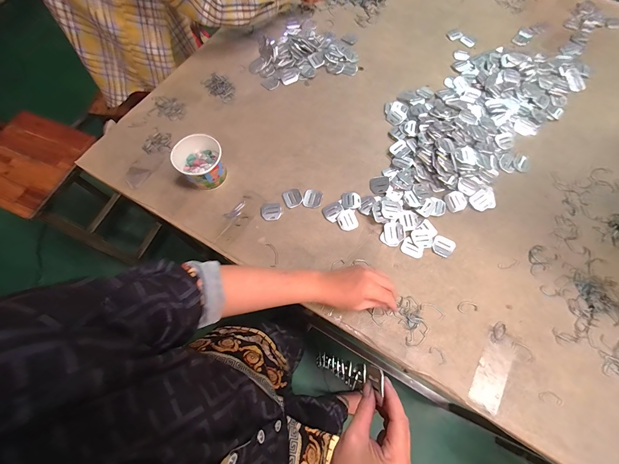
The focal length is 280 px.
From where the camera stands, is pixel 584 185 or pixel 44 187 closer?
pixel 584 185

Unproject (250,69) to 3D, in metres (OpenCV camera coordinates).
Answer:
(-0.153, -0.423, 0.720)

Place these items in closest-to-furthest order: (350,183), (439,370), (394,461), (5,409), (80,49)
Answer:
(5,409), (394,461), (439,370), (350,183), (80,49)

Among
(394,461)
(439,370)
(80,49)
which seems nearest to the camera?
(394,461)

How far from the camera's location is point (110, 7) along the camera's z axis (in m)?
0.62

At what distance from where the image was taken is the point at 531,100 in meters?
0.67

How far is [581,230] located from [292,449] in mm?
678

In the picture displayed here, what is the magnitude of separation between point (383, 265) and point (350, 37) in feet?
2.15

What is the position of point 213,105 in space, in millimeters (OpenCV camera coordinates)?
(-233, -308, 675)

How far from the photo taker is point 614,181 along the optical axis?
23.27 inches

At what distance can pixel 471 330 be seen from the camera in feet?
1.56

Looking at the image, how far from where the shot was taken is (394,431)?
0.892ft

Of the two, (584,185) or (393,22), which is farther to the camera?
(393,22)

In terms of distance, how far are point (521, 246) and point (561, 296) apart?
10.5cm

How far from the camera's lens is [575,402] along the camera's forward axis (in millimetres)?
434

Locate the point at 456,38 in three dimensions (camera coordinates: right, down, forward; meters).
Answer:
(0.415, -0.546, 0.779)

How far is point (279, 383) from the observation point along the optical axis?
0.53m

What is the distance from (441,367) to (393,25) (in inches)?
35.11

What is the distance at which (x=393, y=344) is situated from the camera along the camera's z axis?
1.541ft

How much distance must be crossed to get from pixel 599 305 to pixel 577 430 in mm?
215

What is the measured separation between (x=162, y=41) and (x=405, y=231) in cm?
76.0

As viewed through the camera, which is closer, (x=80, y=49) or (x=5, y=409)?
(x=5, y=409)

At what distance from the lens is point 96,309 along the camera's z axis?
22.4 cm
